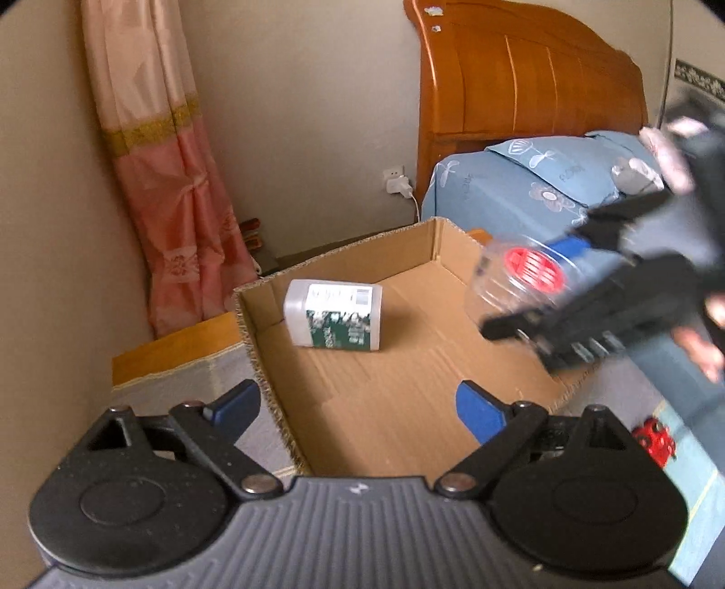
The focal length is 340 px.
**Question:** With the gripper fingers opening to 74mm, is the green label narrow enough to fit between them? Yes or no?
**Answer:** yes

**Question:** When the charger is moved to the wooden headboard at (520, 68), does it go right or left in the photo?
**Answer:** right

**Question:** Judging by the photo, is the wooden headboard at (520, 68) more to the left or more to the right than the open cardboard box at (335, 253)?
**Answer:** right

